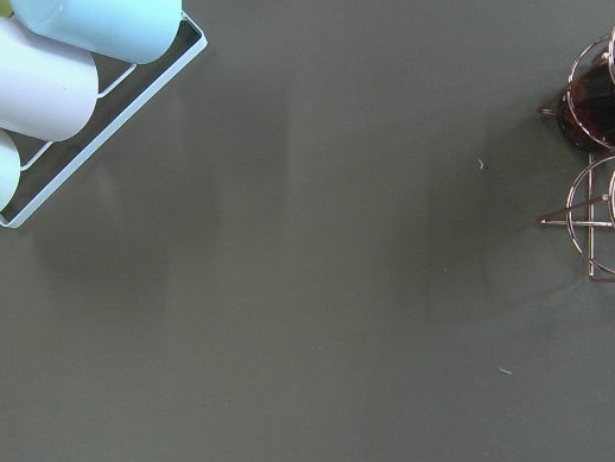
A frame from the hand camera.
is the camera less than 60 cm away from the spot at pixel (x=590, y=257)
yes
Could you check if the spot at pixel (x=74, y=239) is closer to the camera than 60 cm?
yes
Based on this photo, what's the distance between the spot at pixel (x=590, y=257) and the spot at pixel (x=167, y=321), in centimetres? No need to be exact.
~34 cm
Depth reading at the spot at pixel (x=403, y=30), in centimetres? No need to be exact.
~47 cm
